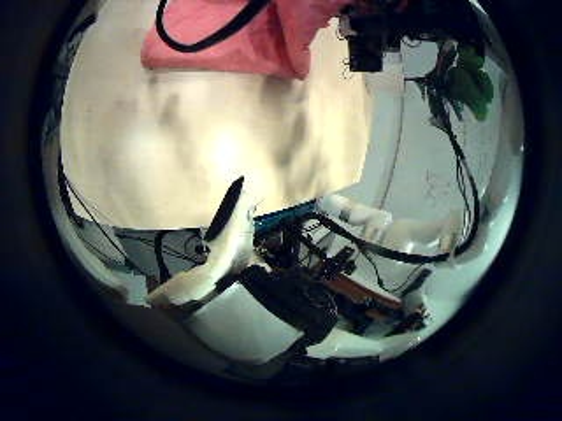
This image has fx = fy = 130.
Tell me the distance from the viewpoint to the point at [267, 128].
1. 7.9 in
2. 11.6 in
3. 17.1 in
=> 2. 11.6 in
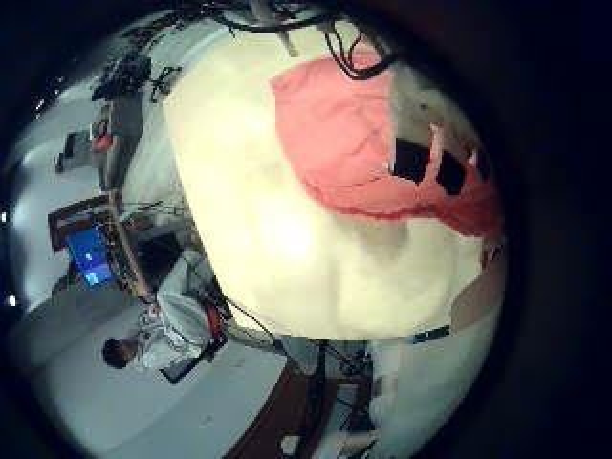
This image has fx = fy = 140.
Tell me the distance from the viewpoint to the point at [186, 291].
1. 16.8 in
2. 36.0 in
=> 2. 36.0 in
